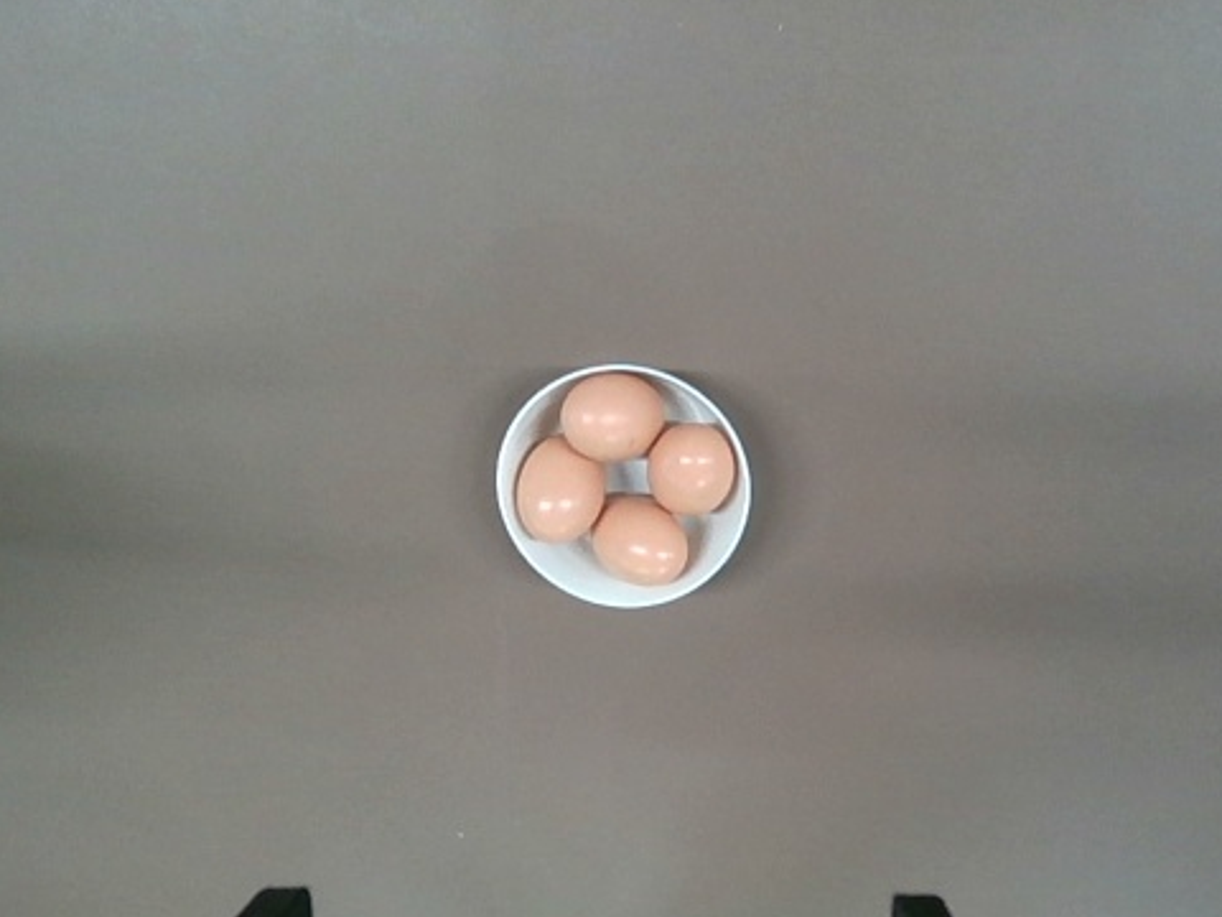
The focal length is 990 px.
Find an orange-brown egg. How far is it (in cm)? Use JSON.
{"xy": [637, 541], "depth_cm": 46.3}
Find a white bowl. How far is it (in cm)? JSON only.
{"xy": [571, 566], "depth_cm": 48.1}
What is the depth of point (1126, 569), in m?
0.503
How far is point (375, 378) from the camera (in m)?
0.493
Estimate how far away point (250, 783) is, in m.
0.594
